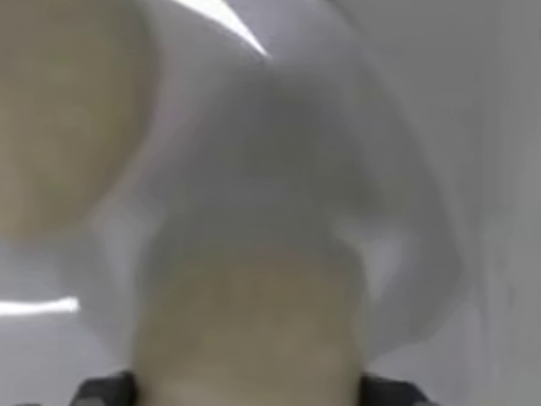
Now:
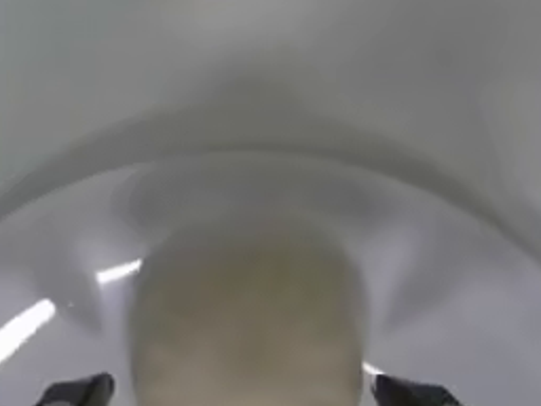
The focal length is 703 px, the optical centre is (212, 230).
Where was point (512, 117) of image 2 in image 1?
out of view
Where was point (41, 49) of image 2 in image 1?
out of view
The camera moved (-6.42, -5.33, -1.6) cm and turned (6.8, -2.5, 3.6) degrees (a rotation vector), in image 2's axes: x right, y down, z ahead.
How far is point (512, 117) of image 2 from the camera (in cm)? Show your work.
In image 1: out of view, so can't triangulate
Depth ~ 26.6 cm
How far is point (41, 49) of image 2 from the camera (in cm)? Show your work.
In image 1: out of view, so can't triangulate
Depth ~ 26.4 cm
